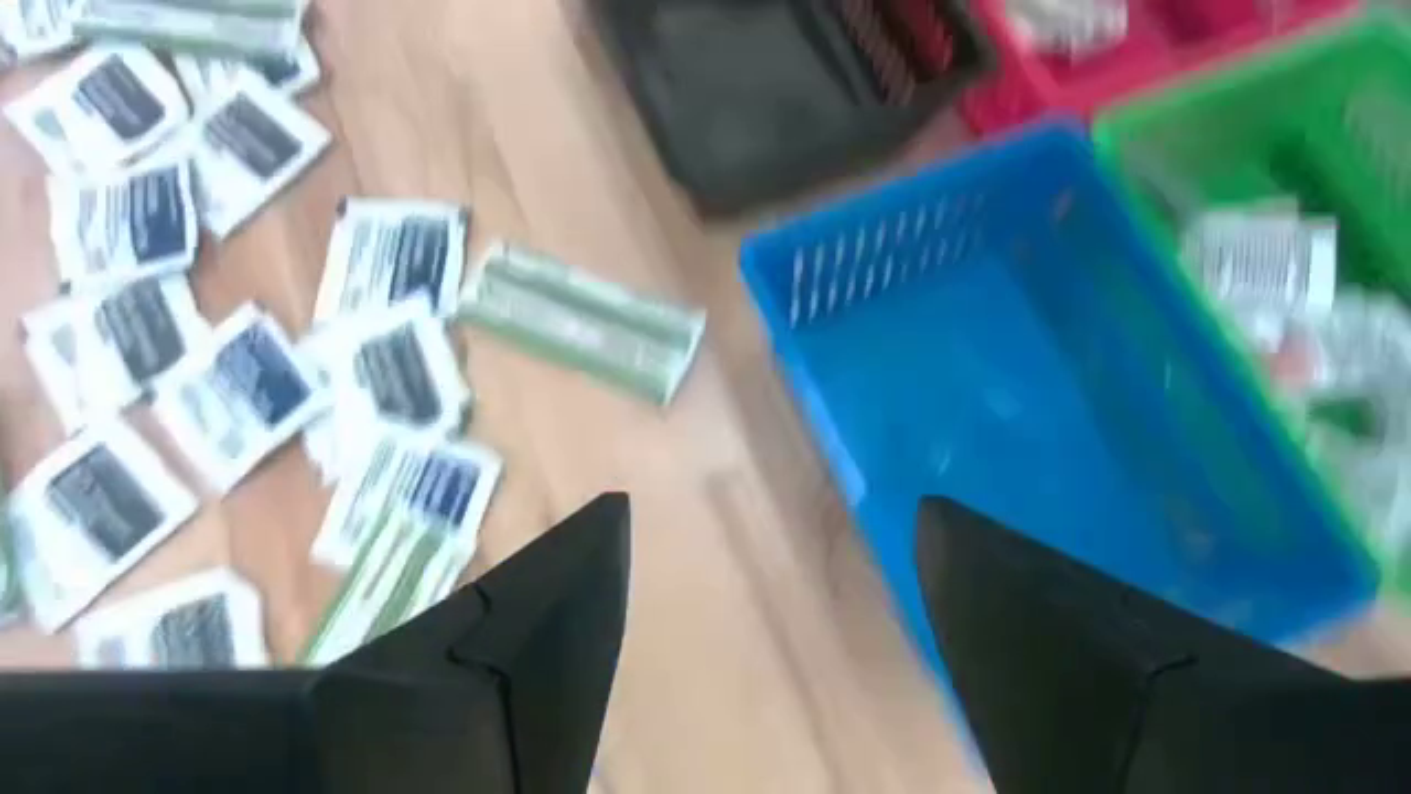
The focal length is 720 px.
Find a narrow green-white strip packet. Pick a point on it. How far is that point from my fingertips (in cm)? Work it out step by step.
Where the fingertips would meet: at (775, 520), depth ≈ 10.9 cm
Narrow green-white strip packet: at (596, 327), depth ≈ 25.6 cm
Forward = object depth - fingertip depth = 25.6 - 10.9 = 14.7 cm
Right of the fingertips ≈ -5.0 cm
Down from the fingertips ≈ -4.4 cm
Straight-line distance = √(forward² + right² + down²) = √(14.7² + (-5.0)² + (-4.4)²) = 16.1 cm
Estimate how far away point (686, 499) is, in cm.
24.0
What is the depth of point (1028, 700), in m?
0.076
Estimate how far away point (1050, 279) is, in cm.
24.4
